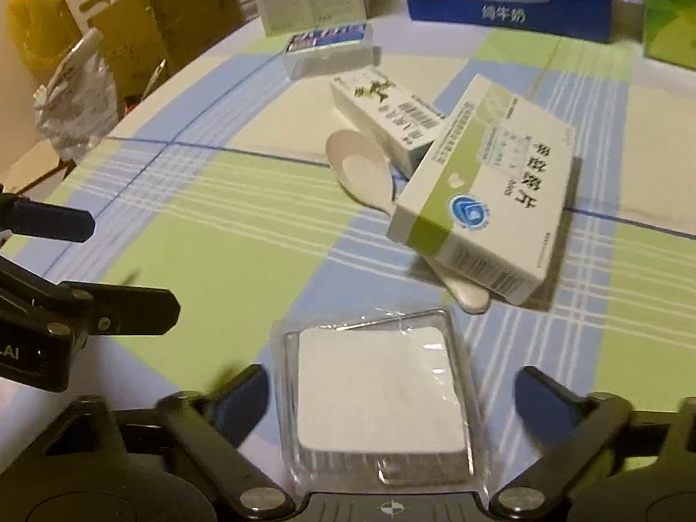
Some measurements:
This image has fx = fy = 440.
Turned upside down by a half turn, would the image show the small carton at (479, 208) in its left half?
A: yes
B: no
A
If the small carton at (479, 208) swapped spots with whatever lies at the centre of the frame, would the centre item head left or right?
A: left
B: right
B
